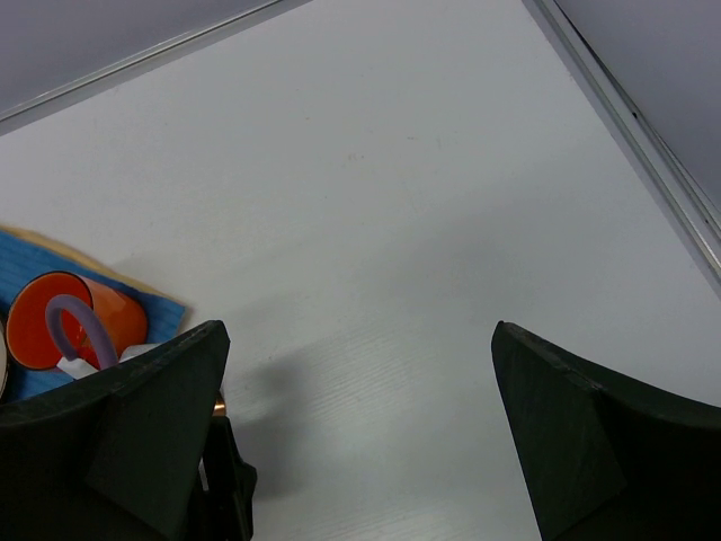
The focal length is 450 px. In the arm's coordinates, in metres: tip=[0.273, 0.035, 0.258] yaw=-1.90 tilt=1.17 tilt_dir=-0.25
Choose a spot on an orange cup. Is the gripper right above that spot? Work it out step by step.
Orange cup: at (118, 312)
Where the gripper would land: (412, 379)
Offset right in the image ≈ -0.264 m
Offset up in the image ≈ 0.059 m
Image right, in the arm's axes = (cos(yaw), sin(yaw)) = (cos(-1.90), sin(-1.90)) = (-0.323, -0.946)
Image up, in the arm's axes = (-sin(yaw), cos(yaw)) = (0.946, -0.323)
Move = offset right · image right + offset up · image up = -0.264 · (-0.323, -0.946) + 0.059 · (0.946, -0.323) = (0.141, 0.231) m
New position = tip + move = (0.273, 0.035) + (0.141, 0.231) = (0.414, 0.266) m
Length of the move = √(0.141² + 0.231²) = 0.271 m
Lined up (within 0.02 m)? 0.271 ≥ 0.02, so no
